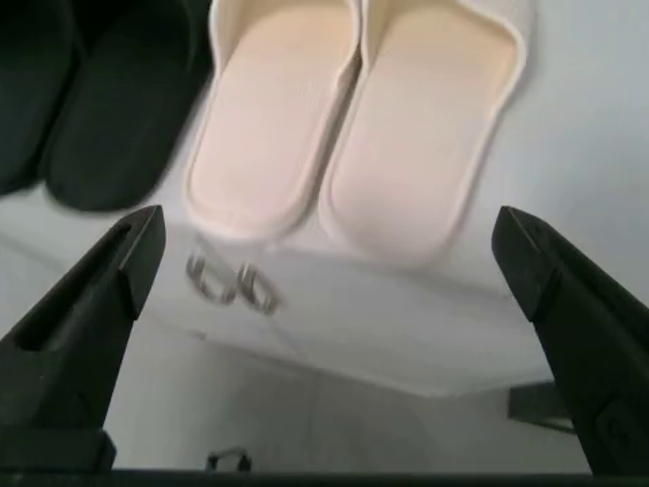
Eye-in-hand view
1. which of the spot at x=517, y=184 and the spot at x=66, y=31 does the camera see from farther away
the spot at x=66, y=31
